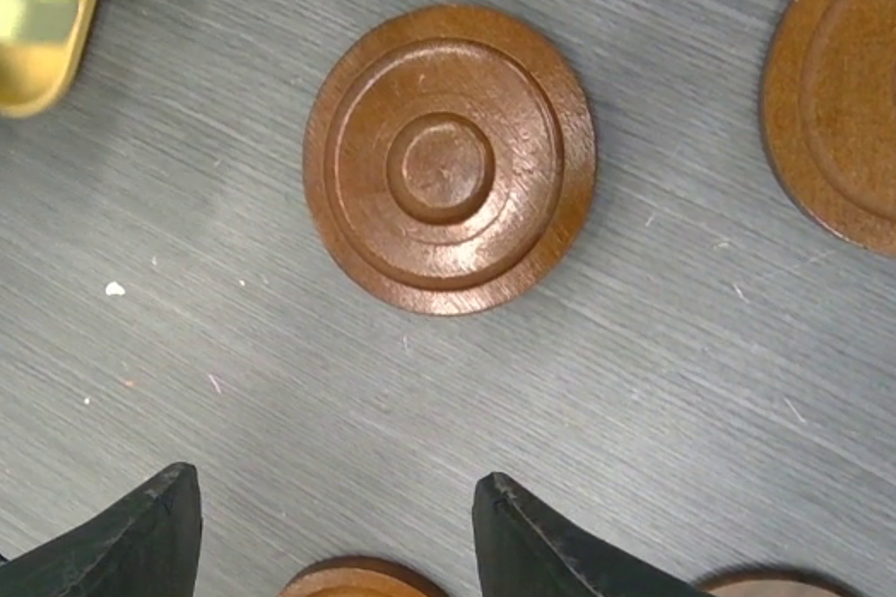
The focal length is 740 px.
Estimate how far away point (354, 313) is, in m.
0.311
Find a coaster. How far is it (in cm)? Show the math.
Position in the image: (452, 134)
Opposite edges: (305, 159), (595, 159)
Size in the image = 595 − 305 = 290 px
Physical size ≈ 10.7 cm
Depth = focal length × physical size / size in the image = 740 × 10.7 / 290 = 27.3 cm
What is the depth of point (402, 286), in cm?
29.0
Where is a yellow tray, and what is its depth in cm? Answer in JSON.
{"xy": [14, 77], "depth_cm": 32.4}
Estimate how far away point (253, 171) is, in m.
0.307
